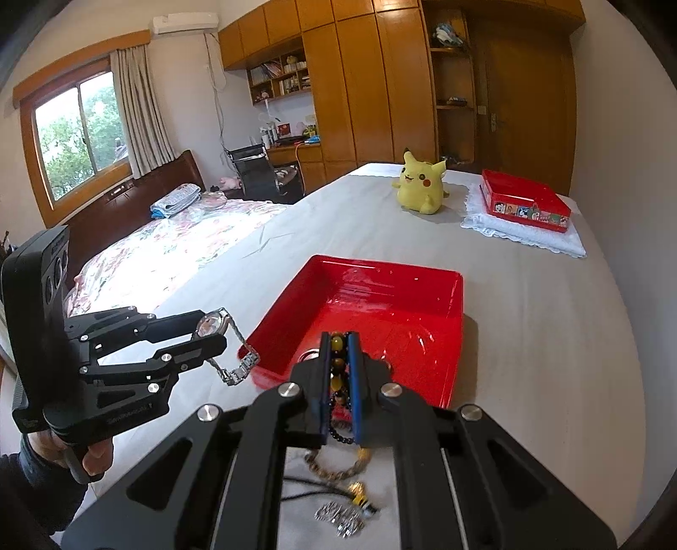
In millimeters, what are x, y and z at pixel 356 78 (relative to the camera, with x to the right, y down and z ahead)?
(137, -1654, 1685)

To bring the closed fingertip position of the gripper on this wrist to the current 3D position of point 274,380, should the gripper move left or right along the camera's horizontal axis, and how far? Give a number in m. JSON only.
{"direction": "left", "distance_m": 0.074}

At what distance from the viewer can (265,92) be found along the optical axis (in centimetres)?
259.1

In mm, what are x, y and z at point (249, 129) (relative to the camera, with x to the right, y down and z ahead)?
(-1150, -1898, 2795)

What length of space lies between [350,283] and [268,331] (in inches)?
6.61

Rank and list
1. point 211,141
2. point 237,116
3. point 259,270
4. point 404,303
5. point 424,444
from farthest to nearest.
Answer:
1. point 237,116
2. point 211,141
3. point 259,270
4. point 404,303
5. point 424,444

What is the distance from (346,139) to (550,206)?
6.576 ft

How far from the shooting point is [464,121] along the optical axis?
5.612 ft

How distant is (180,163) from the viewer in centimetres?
211.1

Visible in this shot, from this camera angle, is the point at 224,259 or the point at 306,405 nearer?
the point at 306,405

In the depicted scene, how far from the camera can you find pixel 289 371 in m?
0.341

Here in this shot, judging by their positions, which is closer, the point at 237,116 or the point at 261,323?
the point at 261,323

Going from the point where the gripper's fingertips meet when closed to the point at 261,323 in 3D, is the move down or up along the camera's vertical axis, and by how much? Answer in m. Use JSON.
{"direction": "down", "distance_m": 0.025}

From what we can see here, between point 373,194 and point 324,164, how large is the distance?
1811mm

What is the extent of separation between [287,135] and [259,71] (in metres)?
1.004

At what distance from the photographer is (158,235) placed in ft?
5.530

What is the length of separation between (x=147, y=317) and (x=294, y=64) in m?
3.169

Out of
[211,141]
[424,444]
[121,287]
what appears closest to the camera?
[424,444]

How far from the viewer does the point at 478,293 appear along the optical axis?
0.402 meters

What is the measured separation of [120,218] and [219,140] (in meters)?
1.459

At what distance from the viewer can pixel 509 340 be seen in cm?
31.5

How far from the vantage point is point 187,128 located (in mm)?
2091

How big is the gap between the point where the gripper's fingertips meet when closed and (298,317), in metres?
0.280

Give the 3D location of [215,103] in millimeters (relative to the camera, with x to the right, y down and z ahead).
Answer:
(-1443, -2028, 2260)

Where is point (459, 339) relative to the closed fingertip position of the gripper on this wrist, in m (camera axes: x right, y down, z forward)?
(0.136, 0.034, 0.138)

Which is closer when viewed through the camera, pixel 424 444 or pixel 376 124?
pixel 424 444

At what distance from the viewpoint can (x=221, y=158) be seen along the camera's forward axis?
2583 mm
